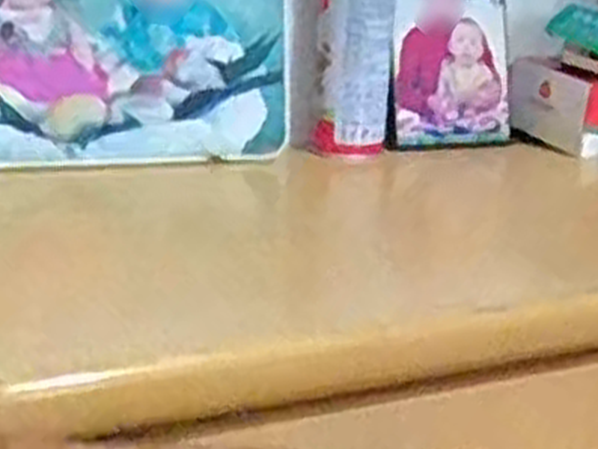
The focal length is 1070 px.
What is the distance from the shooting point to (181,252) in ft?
2.902

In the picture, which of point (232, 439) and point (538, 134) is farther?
point (538, 134)

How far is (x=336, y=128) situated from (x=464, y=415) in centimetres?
42.2

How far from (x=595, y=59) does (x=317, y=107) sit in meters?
0.267

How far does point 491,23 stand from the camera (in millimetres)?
1003

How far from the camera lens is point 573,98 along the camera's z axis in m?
0.986

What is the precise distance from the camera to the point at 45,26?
812mm

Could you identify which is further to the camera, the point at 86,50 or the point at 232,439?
the point at 86,50

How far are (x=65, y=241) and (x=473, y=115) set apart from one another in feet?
1.314

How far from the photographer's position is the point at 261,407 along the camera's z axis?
1.592 feet

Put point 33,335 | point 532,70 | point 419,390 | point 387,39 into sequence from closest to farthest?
point 419,390 → point 33,335 → point 387,39 → point 532,70

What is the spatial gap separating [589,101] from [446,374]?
20.26 inches

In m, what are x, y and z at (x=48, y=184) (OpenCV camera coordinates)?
(-0.183, -0.030, 0.816)

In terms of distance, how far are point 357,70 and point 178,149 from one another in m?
0.166

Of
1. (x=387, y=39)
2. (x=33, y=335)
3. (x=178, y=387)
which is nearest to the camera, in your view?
(x=178, y=387)

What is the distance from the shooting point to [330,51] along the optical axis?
2.940 feet

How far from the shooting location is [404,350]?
0.518m

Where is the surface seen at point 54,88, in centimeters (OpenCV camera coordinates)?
(-18.1, -10.3, 82.4)

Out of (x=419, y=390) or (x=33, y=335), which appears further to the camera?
(x=33, y=335)

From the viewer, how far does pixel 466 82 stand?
3.274 ft

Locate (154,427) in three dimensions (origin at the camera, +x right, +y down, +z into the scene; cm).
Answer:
(-5.9, 8.4, 45.9)

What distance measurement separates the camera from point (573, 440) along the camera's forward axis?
0.586m

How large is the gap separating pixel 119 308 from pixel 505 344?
393 mm
